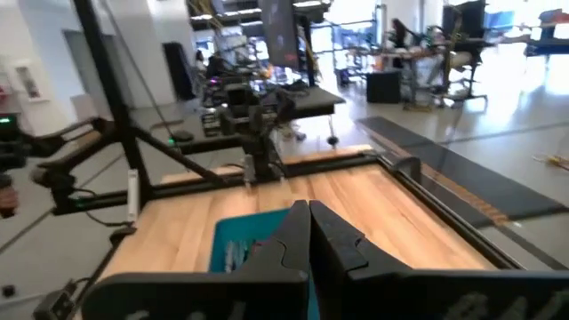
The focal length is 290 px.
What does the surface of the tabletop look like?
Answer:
It is light wood with visible bands of slightly different shades, like joined planks.
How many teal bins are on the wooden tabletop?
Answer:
Just one.
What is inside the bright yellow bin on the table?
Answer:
The bin is teal, not yellow.
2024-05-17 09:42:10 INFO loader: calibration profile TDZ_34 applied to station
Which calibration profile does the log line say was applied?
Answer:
The log line says calibration profile TDZ_34 was applied.
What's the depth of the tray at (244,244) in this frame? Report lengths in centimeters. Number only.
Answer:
59
